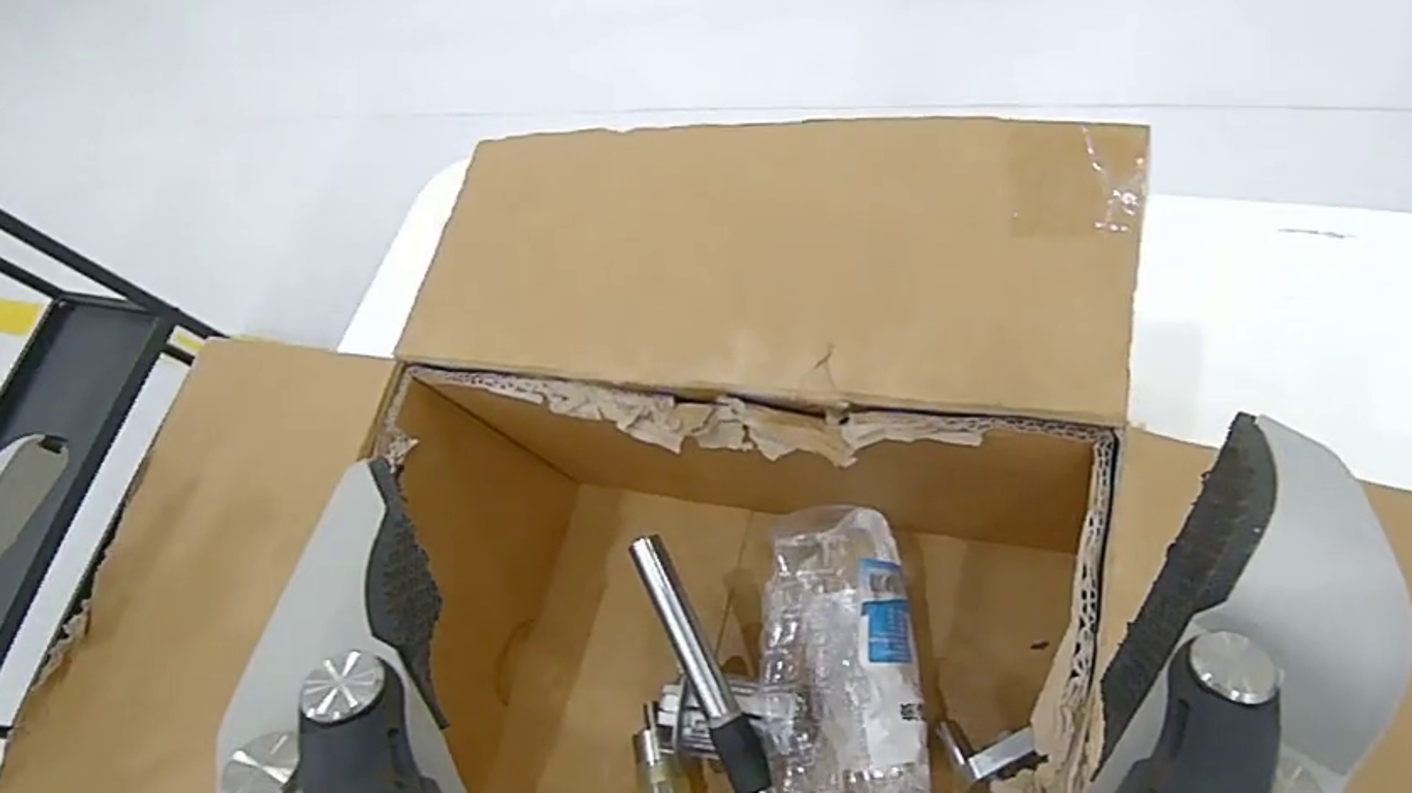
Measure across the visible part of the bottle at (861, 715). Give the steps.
Real size ≈ 7.4 cm
Edges: (761, 731), (926, 705)
Size in pixels = √((926 - 761)² + (731 - 705)²) = 167 px
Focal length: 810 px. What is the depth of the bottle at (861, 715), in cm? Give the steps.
Distance = focal length · real size / size in pixels = 810 · 7.4 / 167 = 35.9 cm
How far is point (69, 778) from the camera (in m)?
0.32
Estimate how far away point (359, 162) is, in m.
1.78
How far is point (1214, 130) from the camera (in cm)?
118.2
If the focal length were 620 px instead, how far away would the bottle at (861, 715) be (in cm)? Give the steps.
Distance = focal length · real size / size in pixels = 620 · 7.4 / 167 = 27.5 cm
